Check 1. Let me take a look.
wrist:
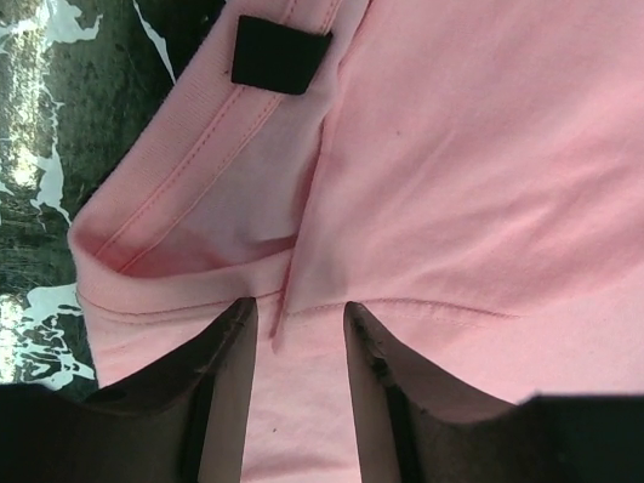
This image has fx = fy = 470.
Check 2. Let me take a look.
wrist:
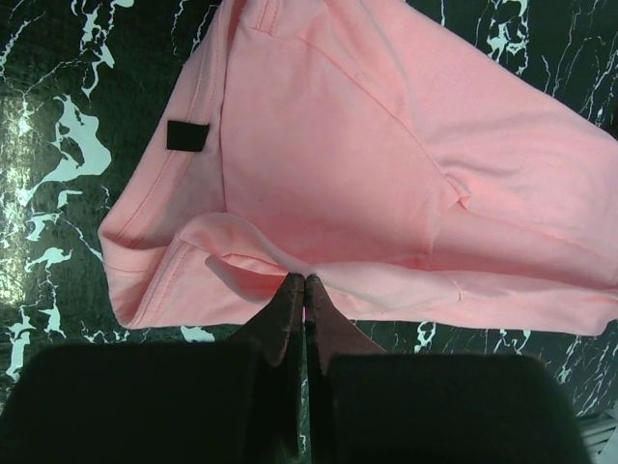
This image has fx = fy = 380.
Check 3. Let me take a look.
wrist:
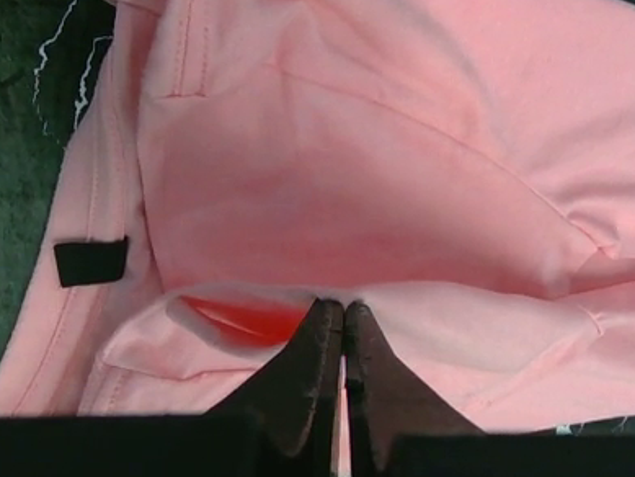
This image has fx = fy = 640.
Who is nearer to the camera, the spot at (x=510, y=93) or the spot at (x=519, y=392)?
Of the spot at (x=510, y=93) and the spot at (x=519, y=392), the one in front from the camera's view is the spot at (x=510, y=93).
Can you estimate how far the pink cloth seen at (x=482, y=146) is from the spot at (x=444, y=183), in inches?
The distance from the spot at (x=444, y=183) to the pink cloth seen at (x=482, y=146) is 0.8 in.
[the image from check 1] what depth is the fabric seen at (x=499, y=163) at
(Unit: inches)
From where the picture was taken, the fabric seen at (x=499, y=163) is about 5.8 in away.
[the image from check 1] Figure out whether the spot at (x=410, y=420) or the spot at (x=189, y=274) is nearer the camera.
When the spot at (x=189, y=274) and the spot at (x=410, y=420) are compared by distance to the camera, the closer is the spot at (x=410, y=420).
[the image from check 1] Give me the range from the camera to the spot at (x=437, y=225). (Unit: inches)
Relative to the camera, the spot at (x=437, y=225) sits at a depth of 6.1 in.
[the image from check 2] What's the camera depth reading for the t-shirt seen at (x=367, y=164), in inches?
The distance from the camera to the t-shirt seen at (x=367, y=164) is 10.3 in.
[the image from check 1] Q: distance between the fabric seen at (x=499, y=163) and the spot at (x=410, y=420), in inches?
In the real scene, the fabric seen at (x=499, y=163) and the spot at (x=410, y=420) are separated by 4.2 in, point to point.
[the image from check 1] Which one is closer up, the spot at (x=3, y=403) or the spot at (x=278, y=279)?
Between the spot at (x=3, y=403) and the spot at (x=278, y=279), the lens is nearest to the spot at (x=3, y=403).
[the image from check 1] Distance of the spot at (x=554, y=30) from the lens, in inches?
The camera is separated from the spot at (x=554, y=30) by 5.1 in.
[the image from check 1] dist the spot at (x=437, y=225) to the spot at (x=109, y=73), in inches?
The actual distance between the spot at (x=437, y=225) and the spot at (x=109, y=73) is close to 4.1 in.
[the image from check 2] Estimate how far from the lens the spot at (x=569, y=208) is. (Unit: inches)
The spot at (x=569, y=208) lies at roughly 15.3 in from the camera.
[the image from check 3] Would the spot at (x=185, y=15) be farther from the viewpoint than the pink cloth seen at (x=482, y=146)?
nope
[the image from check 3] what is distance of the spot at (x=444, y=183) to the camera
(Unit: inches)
From the look of it, the spot at (x=444, y=183) is 9.6 in from the camera.
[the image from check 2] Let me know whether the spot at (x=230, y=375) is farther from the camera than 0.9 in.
yep
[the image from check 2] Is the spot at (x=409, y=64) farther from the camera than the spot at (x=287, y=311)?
yep
